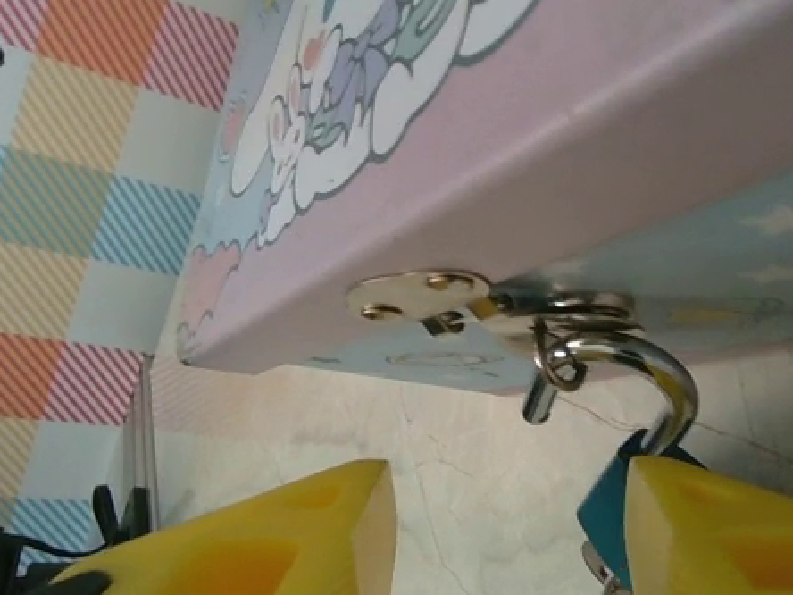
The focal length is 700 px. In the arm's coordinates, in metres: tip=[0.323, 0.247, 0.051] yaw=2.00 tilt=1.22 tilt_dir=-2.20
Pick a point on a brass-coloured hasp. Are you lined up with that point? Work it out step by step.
Brass-coloured hasp: pixel (427, 299)
Where the gripper would land if lowered vertically: (621, 504)
Offset right in the picture ≈ 0.012 m (measured in the arm's xy plane; from this camera angle, the point appears left of the landing spot)
Offset up in the picture ≈ 0.019 m
Picture right, in the arm's axes = (cos(yaw), sin(yaw)) = (cos(2.00), sin(2.00)) = (-0.416, 0.909)
Picture up, in the arm's axes = (-sin(yaw), cos(yaw)) = (-0.909, -0.416)
Move = offset right × picture right + offset up × picture up = 0.012 × (-0.416, 0.909) + 0.019 × (-0.909, -0.416) = (-0.022, 0.003) m
New position = tip + move = (0.323, 0.247) + (-0.022, 0.003) = (0.301, 0.250) m
Distance to move = √((-0.022)² + 0.003²) = 0.022 m
Lined up (within 0.02 m)? 0.022 ≥ 0.02, so no
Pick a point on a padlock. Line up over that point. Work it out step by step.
Padlock: pixel (606, 504)
Where the gripper would land if lowered vertically: (621, 504)
Offset right in the picture ≈ -0.003 m
Offset up in the picture ≈ 0.000 m
Picture right, in the arm's axes = (cos(yaw), sin(yaw)) = (cos(2.00), sin(2.00)) = (-0.416, 0.909)
Picture up, in the arm's axes = (-sin(yaw), cos(yaw)) = (-0.909, -0.416)
Move = offset right × picture right + offset up × picture up = -0.003 × (-0.416, 0.909) + 0.000 × (-0.909, -0.416) = (0.001, -0.003) m
New position = tip + move = (0.323, 0.247) + (0.001, -0.003) = (0.324, 0.244) m
Distance to move = √(0.001² + (-0.003)²) = 0.003 m
Lined up before moving (within 0.02 m)? 0.003 < 0.02, so yes
